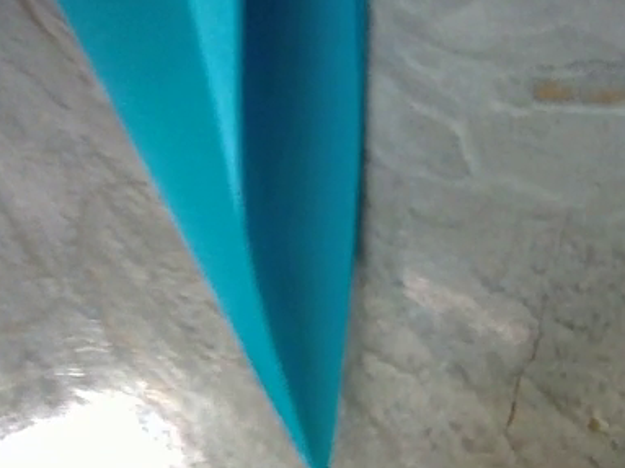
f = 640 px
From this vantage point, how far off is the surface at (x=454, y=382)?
0.091 m

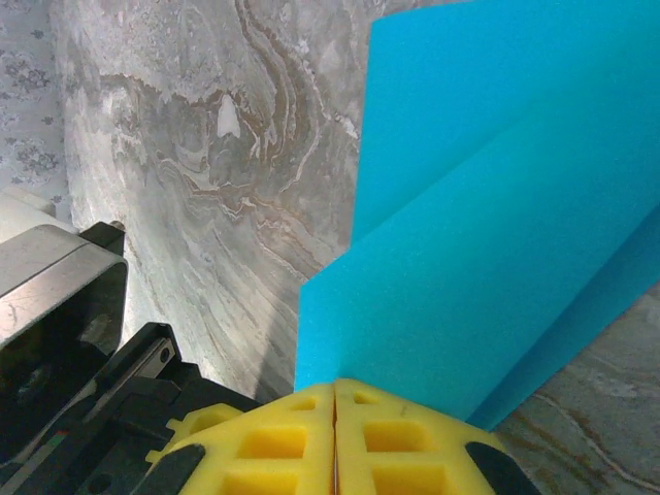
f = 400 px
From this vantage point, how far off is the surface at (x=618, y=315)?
0.067 m

